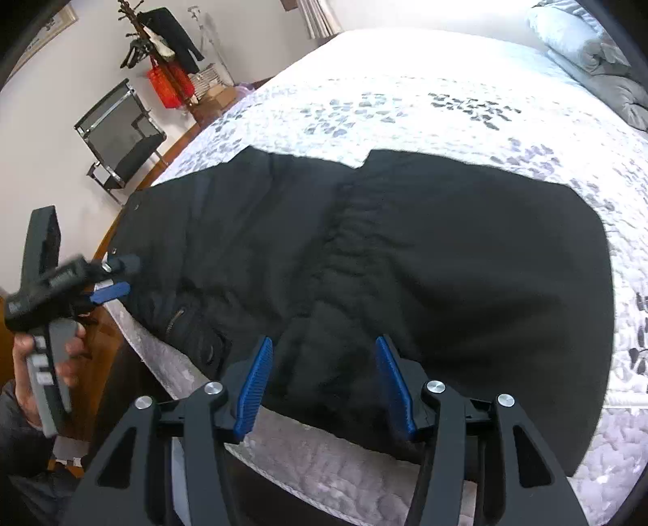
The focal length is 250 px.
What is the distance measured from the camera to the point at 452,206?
14.2cm

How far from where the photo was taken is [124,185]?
110.3 centimetres

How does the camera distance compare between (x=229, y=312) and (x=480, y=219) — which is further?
(x=229, y=312)

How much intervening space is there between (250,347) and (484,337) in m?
0.158

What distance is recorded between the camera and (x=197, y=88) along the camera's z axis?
143.3 centimetres

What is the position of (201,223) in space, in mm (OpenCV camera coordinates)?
(-144, -63, 262)

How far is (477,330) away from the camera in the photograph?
0.374ft

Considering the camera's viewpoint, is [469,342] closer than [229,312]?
Yes

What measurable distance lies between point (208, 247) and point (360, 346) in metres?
0.184

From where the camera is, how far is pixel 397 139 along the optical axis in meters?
0.283

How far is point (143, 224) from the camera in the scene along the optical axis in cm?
31.1

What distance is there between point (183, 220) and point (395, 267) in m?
0.268

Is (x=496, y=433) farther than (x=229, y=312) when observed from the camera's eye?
No

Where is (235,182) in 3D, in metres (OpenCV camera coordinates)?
(-0.101, -0.106, 0.254)

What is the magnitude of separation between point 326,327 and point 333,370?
1.21 inches

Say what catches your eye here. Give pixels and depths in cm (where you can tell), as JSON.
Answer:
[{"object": "duvet", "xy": [595, 52]}, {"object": "bed", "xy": [405, 105], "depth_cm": 33.4}, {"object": "black chair", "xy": [121, 137]}, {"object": "coat rack", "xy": [143, 34]}]

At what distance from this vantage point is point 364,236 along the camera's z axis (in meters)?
0.167

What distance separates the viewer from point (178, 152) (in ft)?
5.600
